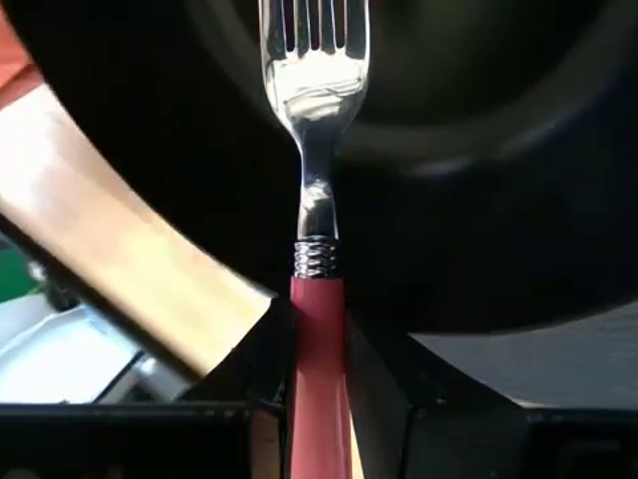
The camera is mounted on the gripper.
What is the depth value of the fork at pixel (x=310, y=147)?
Depth: 0.103 meters.
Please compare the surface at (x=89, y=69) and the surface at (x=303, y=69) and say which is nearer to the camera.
Pretty sure it's the surface at (x=303, y=69).
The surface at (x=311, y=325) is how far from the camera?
It's 0.096 meters away.
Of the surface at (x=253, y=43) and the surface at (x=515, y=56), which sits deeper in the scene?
The surface at (x=253, y=43) sits farther back.
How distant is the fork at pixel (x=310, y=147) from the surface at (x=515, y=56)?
Roughly 0.061 meters.
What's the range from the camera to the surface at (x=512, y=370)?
Somewhere near 0.196 meters.
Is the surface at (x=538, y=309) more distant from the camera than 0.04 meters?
yep
